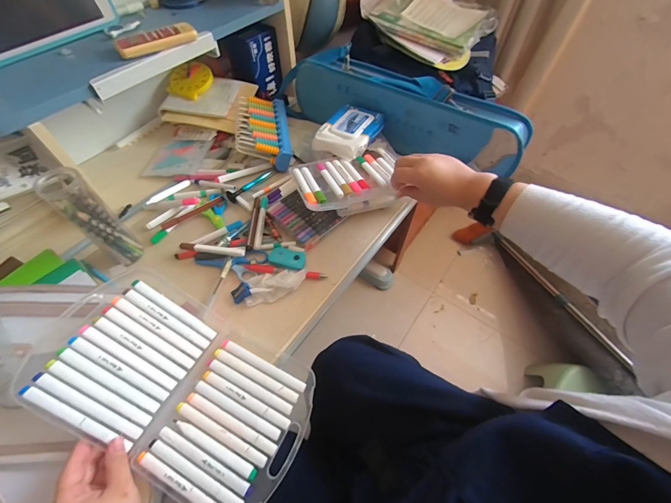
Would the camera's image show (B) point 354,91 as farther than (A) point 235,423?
Yes

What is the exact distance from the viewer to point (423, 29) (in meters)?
0.75

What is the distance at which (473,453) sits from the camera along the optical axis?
249 millimetres

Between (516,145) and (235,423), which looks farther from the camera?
(516,145)

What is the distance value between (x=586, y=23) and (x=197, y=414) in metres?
1.35

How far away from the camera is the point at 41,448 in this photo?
1.244ft

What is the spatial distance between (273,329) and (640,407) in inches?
16.24

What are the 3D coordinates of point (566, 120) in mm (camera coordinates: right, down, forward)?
(884, -502, 1178)

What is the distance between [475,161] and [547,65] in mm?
767

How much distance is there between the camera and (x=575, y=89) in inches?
42.82

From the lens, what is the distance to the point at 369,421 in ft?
1.54

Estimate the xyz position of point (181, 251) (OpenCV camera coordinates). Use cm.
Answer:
(-28.1, 0.0, 55.9)

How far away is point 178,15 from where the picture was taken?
2.043 ft

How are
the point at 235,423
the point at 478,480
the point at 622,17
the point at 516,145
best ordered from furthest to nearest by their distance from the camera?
the point at 622,17
the point at 516,145
the point at 235,423
the point at 478,480

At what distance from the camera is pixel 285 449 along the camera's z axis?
0.40 meters

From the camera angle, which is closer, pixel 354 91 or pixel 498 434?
pixel 498 434

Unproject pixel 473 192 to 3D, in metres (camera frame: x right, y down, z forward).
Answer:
(0.191, -0.082, 0.427)

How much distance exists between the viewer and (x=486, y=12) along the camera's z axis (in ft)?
2.52

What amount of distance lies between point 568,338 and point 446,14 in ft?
3.07

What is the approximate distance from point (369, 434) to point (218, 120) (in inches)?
27.66

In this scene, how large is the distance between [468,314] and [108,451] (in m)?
1.04

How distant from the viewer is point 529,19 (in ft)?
3.08

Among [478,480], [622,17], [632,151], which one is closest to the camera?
[478,480]
